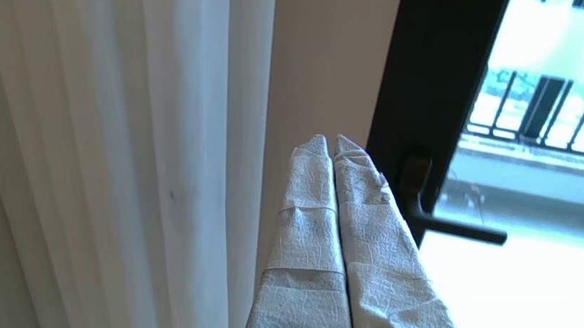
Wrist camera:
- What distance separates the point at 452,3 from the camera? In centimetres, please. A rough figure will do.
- 46 centimetres
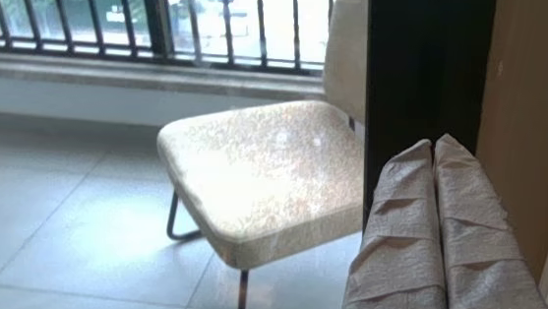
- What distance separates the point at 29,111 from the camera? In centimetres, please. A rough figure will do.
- 252 centimetres
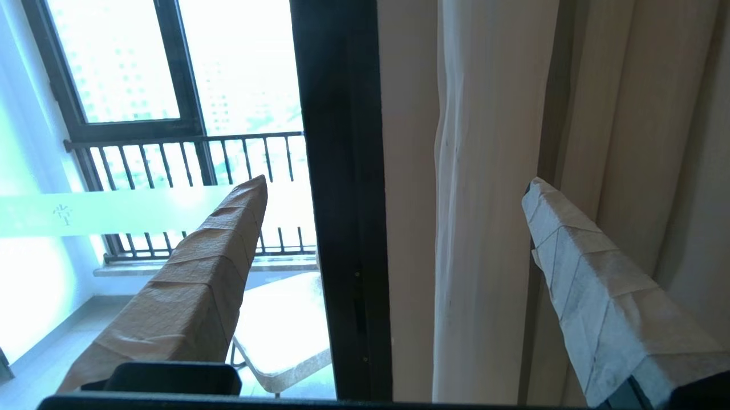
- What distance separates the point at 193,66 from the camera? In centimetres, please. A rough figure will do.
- 198 centimetres
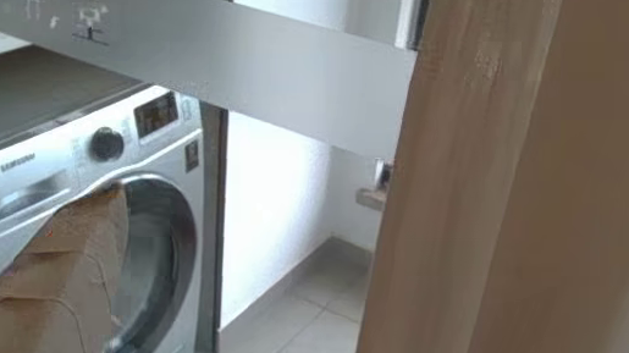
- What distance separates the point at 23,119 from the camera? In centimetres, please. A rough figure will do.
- 130 centimetres
